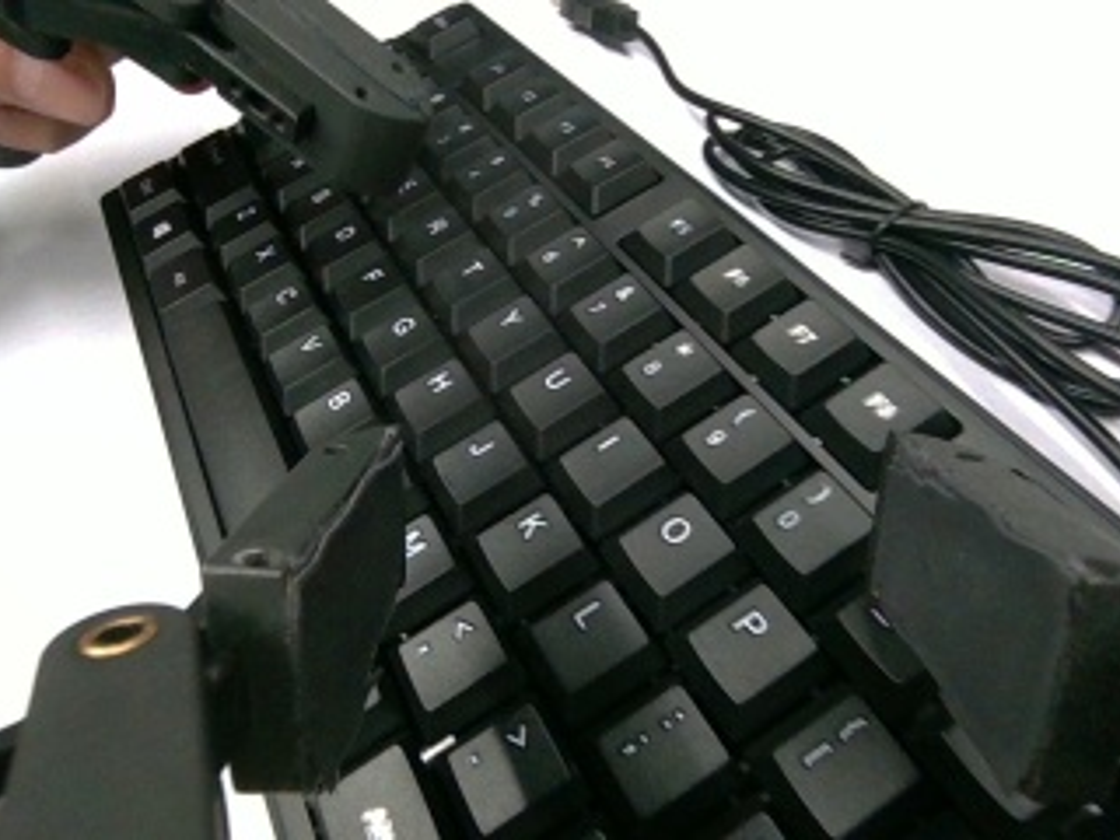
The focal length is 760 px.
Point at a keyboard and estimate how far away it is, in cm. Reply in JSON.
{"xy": [652, 680], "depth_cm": 11.2}
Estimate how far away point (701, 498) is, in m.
0.127
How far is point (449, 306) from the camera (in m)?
0.160
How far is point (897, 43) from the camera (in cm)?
21.4
